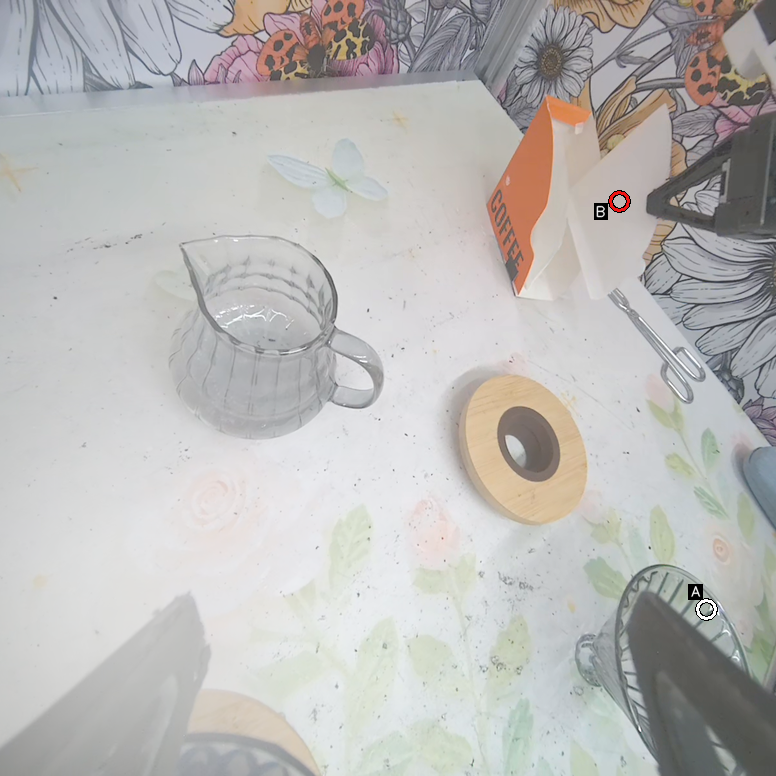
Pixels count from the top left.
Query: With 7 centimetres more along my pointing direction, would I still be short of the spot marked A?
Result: Yes
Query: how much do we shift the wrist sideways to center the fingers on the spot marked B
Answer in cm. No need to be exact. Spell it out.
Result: Right nineteen centimetres
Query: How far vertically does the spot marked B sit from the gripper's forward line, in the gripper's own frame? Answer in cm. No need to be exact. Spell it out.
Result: Up four centimetres
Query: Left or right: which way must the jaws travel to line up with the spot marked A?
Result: Right
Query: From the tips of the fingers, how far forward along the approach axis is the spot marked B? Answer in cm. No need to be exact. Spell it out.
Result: Thirty-five centimetres
